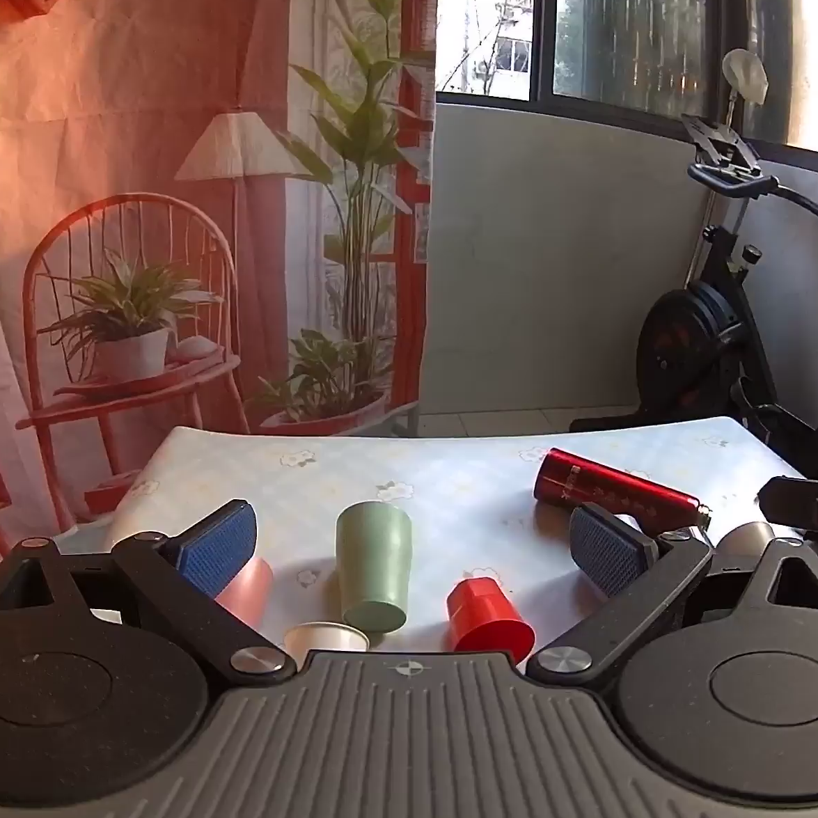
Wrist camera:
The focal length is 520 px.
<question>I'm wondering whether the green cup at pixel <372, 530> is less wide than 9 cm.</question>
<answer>Yes.</answer>
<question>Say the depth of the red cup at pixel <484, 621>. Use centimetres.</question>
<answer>34.4 cm.</answer>
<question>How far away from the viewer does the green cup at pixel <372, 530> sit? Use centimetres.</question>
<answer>42.6 cm.</answer>
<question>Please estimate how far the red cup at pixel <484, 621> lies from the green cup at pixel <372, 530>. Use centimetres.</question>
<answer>12.8 cm.</answer>
